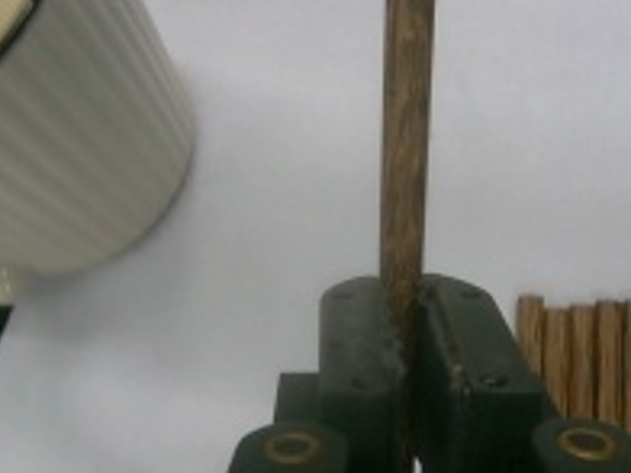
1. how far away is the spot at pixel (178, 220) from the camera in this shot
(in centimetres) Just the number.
21.6
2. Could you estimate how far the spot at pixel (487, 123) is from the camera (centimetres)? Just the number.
21.7
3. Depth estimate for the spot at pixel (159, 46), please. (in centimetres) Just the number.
18.9
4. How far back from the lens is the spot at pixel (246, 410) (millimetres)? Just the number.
197
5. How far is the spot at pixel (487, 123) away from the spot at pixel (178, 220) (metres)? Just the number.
0.099
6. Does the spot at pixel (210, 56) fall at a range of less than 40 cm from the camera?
yes
